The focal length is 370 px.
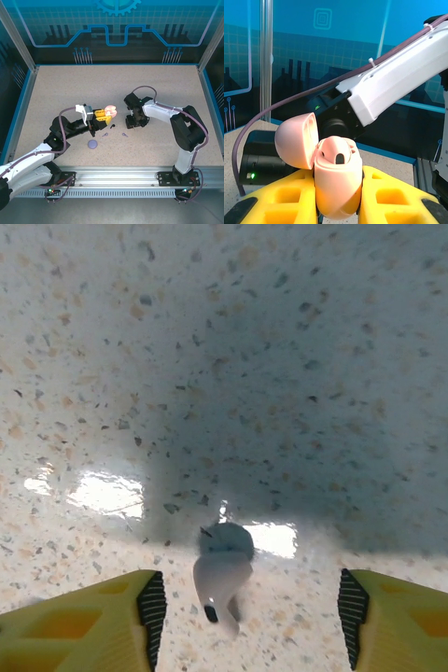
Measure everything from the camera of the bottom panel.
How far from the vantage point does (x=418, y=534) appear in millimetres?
98

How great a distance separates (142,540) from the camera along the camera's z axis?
0.109 metres

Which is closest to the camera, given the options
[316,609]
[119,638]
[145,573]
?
[119,638]

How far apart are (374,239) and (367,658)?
8.9 centimetres

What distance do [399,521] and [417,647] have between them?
4.9 centimetres

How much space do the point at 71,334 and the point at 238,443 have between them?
0.050 meters

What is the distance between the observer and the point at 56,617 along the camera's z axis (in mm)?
71

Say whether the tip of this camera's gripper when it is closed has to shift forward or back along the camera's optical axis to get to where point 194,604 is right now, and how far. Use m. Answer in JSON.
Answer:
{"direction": "forward", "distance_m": 0.021}

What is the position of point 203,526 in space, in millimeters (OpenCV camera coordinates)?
(-6, 22, 105)

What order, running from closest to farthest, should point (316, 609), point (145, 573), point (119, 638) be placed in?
1. point (119, 638)
2. point (145, 573)
3. point (316, 609)

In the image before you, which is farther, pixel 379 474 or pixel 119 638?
pixel 379 474

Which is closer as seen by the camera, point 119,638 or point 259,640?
point 119,638

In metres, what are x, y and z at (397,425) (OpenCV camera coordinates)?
(0.044, -0.006, 0.089)

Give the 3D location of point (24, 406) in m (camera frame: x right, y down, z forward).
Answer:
(-0.053, -0.011, 0.100)

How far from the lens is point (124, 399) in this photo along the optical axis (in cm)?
9.6

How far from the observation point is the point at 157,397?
95 mm

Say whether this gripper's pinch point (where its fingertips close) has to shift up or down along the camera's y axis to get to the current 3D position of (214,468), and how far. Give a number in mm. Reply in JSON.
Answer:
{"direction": "up", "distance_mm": 30}

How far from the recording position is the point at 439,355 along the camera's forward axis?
83 mm

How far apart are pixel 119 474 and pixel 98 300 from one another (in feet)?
0.147

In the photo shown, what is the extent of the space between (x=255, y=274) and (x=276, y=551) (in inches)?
2.87

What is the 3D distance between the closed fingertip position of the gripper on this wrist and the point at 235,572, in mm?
10

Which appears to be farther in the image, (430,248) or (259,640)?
(259,640)

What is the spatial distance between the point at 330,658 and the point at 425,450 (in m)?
0.073

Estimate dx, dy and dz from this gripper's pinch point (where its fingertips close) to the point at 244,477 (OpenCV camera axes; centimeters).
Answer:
(-0.2, -2.8, 0.6)

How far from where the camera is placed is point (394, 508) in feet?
0.316

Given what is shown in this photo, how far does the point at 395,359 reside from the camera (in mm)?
85

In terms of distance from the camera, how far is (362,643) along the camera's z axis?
75 mm
